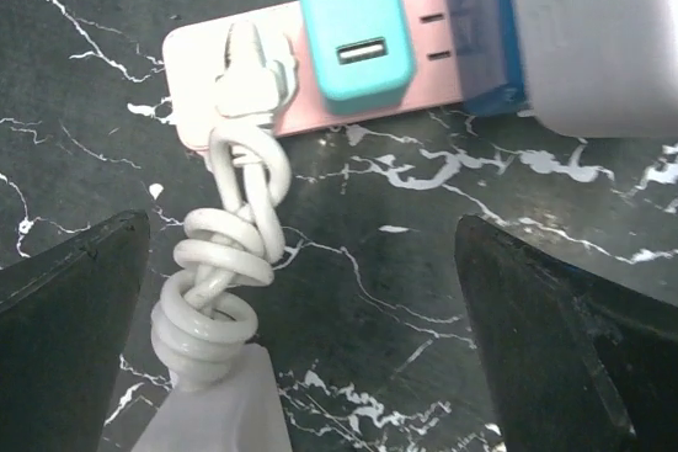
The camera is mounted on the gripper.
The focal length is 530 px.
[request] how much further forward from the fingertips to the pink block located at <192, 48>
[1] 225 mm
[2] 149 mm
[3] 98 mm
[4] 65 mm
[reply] [4]
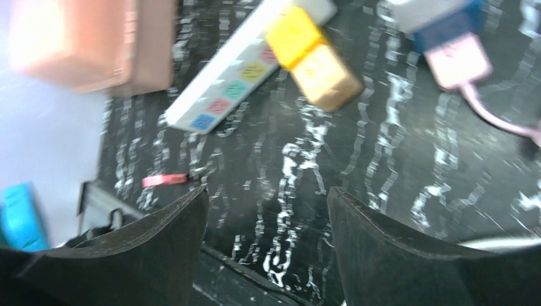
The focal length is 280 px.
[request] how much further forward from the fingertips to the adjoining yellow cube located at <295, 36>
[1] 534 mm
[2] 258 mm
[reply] [2]
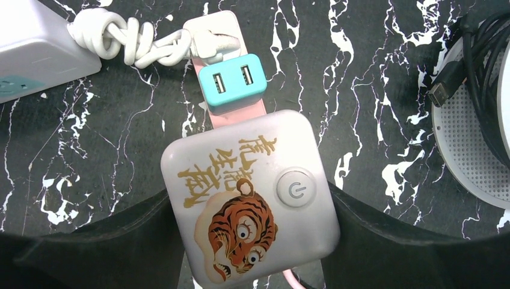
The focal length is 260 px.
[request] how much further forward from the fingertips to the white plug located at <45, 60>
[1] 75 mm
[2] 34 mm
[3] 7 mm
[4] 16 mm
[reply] [1]
